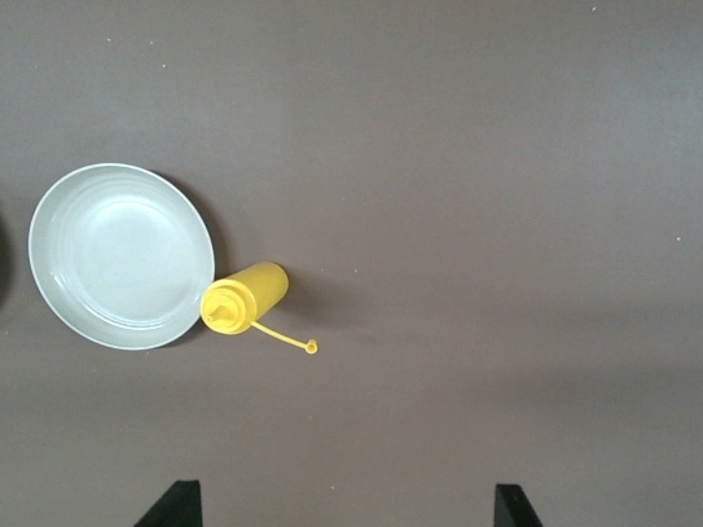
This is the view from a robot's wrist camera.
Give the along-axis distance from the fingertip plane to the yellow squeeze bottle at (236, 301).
Close to 243 mm.
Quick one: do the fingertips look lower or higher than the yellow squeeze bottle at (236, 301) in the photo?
In the photo, the fingertips appear lower than the yellow squeeze bottle at (236, 301).
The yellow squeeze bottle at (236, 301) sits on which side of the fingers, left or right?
Confirmed: left.
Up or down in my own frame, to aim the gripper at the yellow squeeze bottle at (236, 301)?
Move the gripper up.
